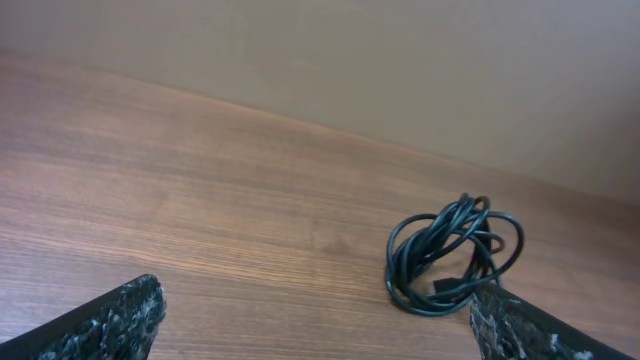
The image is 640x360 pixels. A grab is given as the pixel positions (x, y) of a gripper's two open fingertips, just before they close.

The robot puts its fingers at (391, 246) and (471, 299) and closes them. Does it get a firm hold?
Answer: No

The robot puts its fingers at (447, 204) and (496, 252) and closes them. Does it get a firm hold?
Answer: Yes

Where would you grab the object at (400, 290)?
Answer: [[437, 209], [514, 245]]

